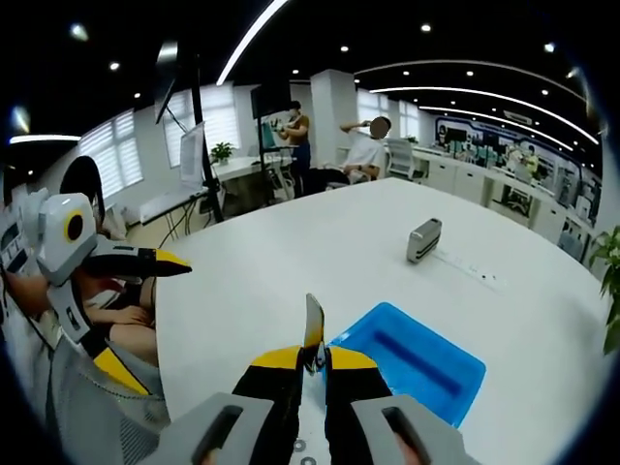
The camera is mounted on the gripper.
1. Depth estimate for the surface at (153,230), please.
2.66 m.
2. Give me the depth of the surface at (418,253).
0.37 m.
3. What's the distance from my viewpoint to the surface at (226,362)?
0.23 m.
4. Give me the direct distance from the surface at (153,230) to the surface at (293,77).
3.95 m.
